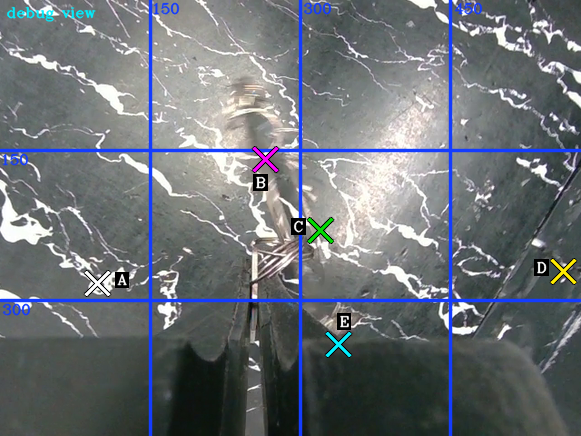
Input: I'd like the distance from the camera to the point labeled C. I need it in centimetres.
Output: 31
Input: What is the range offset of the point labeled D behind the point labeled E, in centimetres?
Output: 30
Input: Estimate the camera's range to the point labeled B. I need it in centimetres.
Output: 31
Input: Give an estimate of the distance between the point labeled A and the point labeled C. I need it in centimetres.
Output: 18
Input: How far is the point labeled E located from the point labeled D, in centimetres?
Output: 37
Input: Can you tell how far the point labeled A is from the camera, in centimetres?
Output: 30
